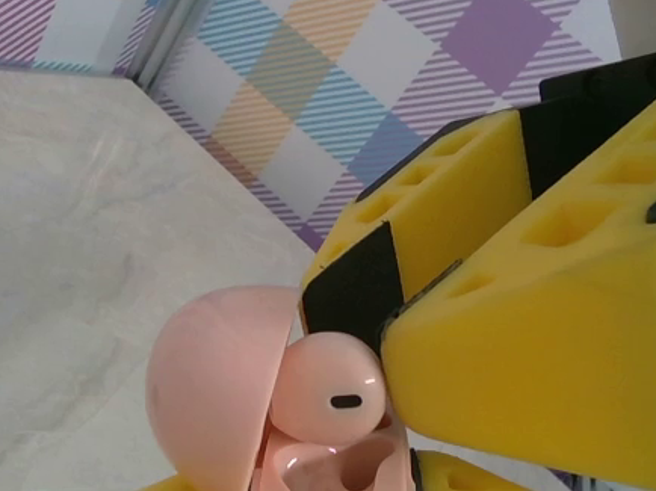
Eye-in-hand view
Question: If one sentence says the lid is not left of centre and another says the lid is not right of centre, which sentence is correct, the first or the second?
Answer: the second

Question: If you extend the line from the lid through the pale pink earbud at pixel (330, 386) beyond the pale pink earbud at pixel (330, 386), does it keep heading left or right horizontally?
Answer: right

